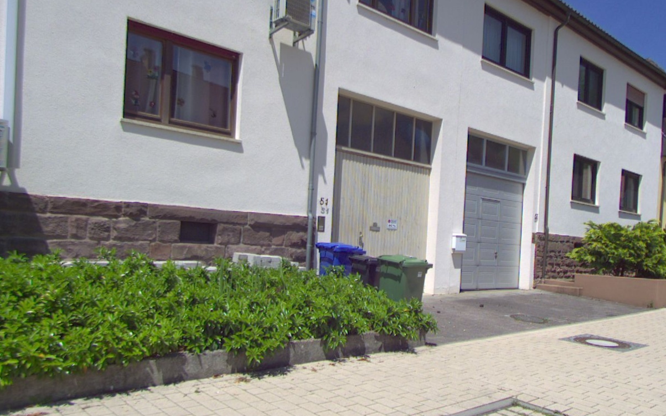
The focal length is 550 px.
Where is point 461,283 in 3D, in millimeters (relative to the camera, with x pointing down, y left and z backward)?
(1653, -2914, -12321)

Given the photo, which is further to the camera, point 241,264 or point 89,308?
point 241,264

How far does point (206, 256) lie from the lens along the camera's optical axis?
820cm

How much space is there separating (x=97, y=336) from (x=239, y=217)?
423cm

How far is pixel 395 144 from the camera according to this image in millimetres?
13626

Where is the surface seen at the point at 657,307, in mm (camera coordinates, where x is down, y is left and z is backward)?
(2177, -7394, -12266)

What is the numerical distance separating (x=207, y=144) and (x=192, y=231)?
127 cm

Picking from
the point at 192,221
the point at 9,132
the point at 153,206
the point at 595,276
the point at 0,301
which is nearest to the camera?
the point at 0,301

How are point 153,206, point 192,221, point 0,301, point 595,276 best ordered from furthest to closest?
point 595,276
point 192,221
point 153,206
point 0,301

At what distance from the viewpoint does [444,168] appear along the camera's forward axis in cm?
1195

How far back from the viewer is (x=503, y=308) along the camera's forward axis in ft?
34.4

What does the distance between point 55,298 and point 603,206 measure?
53.3 ft

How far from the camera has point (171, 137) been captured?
7.95 metres

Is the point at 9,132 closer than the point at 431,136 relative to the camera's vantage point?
Yes

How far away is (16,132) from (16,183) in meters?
0.59

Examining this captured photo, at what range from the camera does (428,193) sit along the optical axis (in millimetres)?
11994

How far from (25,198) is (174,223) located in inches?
74.5

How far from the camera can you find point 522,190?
14.5 metres

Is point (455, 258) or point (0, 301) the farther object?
point (455, 258)

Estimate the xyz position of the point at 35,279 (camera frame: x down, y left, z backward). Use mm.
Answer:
(633, 2709, -5022)

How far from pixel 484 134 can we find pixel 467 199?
61.9 inches

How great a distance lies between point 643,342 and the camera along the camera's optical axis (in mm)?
7879

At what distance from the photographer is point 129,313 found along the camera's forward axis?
15.9 ft
